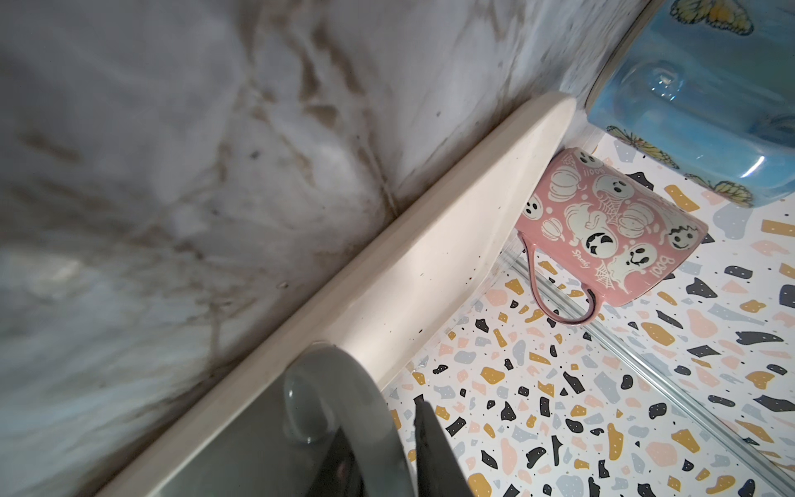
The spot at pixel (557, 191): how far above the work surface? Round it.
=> Measured up from the work surface, the spot at pixel (557, 191) is at 2 centimeters.
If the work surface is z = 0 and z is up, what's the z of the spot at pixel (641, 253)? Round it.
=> Measured up from the work surface, the spot at pixel (641, 253) is at 9 centimeters.
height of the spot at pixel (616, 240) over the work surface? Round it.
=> Relative to the work surface, the height of the spot at pixel (616, 240) is 8 centimeters.
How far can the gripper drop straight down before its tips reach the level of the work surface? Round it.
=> The fingertips are 5 centimeters off the work surface.
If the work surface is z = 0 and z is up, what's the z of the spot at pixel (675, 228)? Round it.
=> The spot at pixel (675, 228) is 10 centimeters above the work surface.
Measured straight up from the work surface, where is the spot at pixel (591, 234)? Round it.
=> Measured up from the work surface, the spot at pixel (591, 234) is at 6 centimeters.
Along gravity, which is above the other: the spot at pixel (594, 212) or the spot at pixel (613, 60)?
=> Of the spot at pixel (594, 212) and the spot at pixel (613, 60), the spot at pixel (594, 212) is higher.
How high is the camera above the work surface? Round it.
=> The camera is 5 centimeters above the work surface.
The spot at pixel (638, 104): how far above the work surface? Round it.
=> Measured up from the work surface, the spot at pixel (638, 104) is at 3 centimeters.
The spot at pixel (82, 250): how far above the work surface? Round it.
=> Measured up from the work surface, the spot at pixel (82, 250) is at 0 centimeters.
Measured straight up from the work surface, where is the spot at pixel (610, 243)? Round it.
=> The spot at pixel (610, 243) is 7 centimeters above the work surface.
